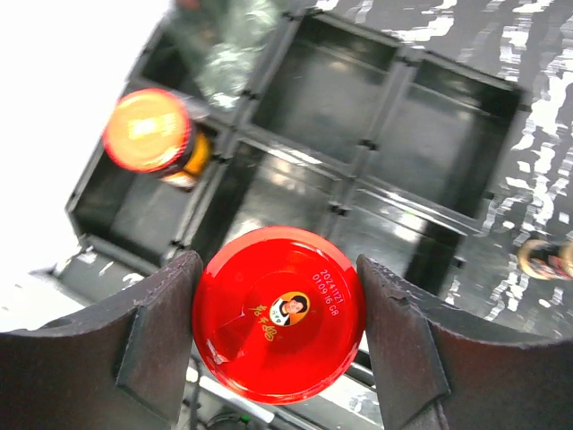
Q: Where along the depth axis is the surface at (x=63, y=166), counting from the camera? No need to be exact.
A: 40 centimeters
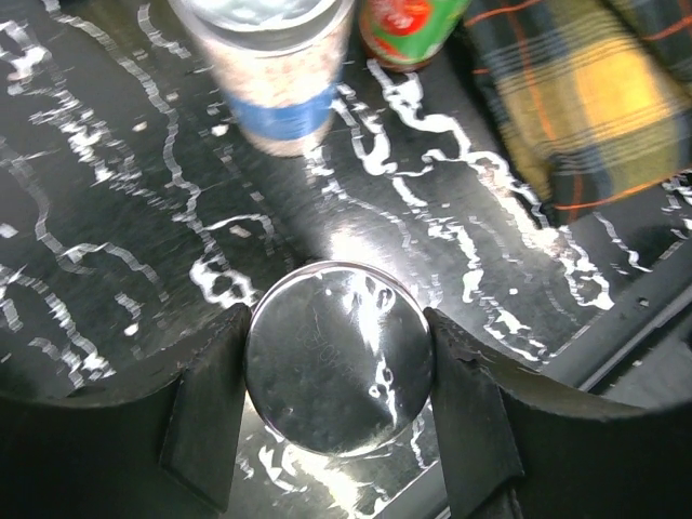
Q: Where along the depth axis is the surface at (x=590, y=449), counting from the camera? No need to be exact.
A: 5 centimeters
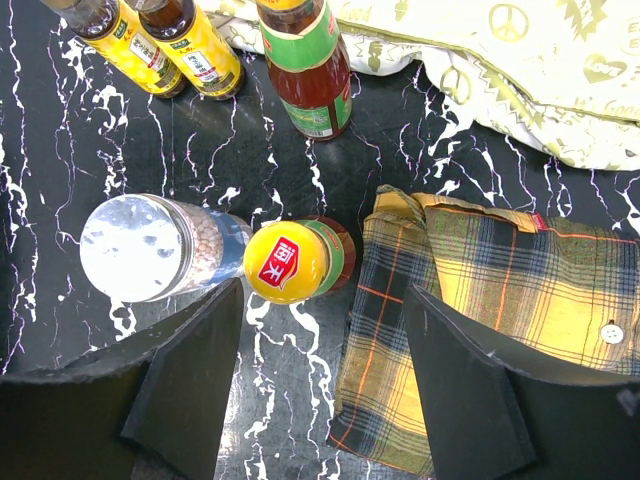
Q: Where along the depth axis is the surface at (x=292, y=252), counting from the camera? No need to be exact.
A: 15 centimeters
